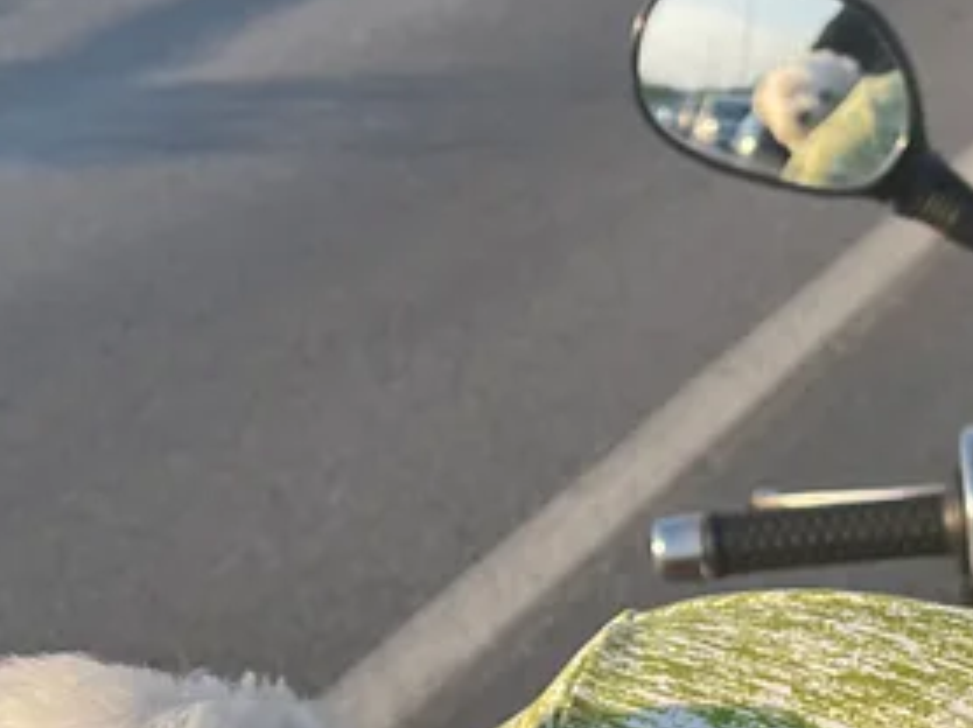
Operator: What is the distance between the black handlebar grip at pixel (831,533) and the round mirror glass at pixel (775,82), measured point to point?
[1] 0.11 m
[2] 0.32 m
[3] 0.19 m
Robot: 3
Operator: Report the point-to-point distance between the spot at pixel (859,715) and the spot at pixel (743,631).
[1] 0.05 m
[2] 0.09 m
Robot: 1
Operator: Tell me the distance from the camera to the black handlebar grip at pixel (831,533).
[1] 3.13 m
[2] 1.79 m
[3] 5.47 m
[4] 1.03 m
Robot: 4
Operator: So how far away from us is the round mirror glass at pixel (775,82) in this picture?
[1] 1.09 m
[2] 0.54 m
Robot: 1
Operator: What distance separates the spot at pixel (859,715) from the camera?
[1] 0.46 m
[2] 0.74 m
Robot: 2
